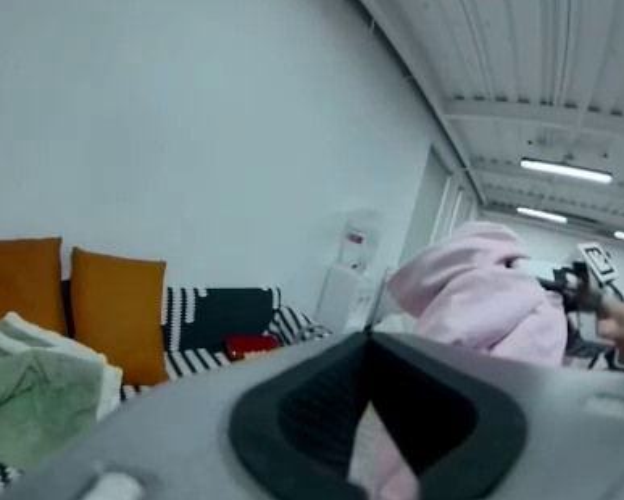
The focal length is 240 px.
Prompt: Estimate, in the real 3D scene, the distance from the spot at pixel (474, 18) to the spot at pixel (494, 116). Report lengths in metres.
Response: They're about 1.147 m apart.

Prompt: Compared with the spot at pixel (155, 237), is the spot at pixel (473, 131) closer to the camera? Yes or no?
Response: no

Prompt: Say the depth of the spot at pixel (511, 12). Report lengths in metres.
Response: Looks like 0.830 m.

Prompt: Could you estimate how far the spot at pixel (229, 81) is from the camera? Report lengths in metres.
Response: I'd estimate 1.056 m.

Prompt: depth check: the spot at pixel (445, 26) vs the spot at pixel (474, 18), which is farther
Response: The spot at pixel (445, 26), it's more distant.

